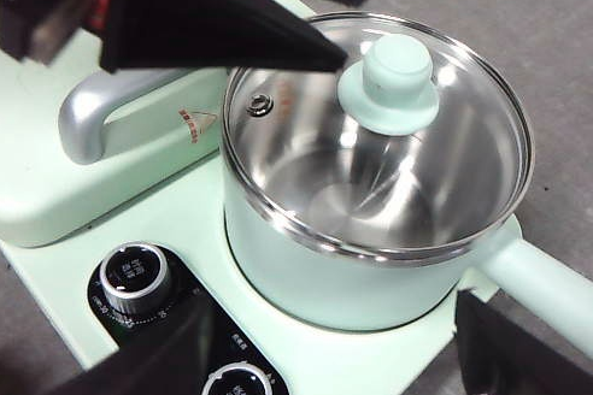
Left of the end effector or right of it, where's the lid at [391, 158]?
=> Right.
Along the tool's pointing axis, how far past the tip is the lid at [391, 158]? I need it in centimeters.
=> 19.4 centimetres.
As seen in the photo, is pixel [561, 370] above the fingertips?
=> No.
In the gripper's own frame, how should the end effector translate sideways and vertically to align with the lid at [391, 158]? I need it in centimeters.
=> Right by 3.3 centimetres / down by 3.0 centimetres.
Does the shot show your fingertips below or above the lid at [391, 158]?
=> Below.
